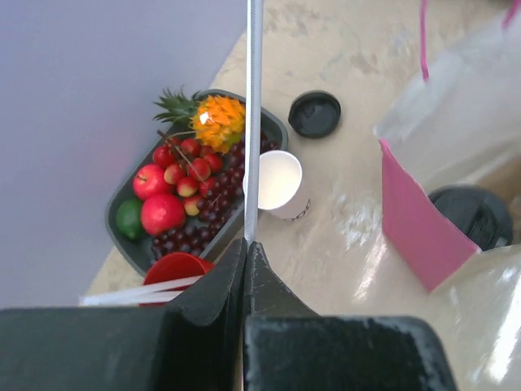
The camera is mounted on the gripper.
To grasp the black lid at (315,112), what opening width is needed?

The real width of the black lid at (315,112) is roughly 9.1 cm.

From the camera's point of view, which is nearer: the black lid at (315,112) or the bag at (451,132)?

In this photo, of the black lid at (315,112) and the bag at (451,132), the one closer to the camera is the bag.

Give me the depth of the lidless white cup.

The lidless white cup appears at a camera distance of 43.9 cm.

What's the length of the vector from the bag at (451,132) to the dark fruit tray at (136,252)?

The segment joining the bag at (451,132) and the dark fruit tray at (136,252) has a length of 52.7 cm.

